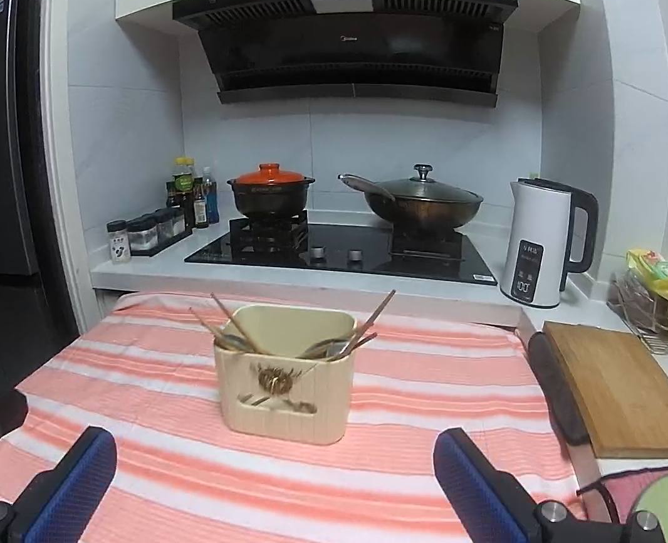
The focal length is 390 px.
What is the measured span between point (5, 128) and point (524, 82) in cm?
156.5

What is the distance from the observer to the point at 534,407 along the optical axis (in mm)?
491

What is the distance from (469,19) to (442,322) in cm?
82.1

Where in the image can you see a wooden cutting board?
(619, 389)

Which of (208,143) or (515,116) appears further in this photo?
(208,143)

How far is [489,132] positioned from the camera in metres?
1.15

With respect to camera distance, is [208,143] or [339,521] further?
[208,143]

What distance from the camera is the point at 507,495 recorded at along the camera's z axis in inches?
3.16

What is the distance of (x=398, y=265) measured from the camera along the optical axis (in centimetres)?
90.7

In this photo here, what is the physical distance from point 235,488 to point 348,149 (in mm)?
1106

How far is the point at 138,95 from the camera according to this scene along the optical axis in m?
1.01

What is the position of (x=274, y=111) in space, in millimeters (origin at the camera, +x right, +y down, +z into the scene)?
(-188, -554, 1240)

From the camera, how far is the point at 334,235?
1146mm

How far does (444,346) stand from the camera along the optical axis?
66.7cm

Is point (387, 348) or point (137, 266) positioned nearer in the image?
point (387, 348)

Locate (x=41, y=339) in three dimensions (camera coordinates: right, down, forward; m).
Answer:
(-0.878, 0.187, 0.904)

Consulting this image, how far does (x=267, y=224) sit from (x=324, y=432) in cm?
72.3

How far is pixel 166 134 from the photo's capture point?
1187mm
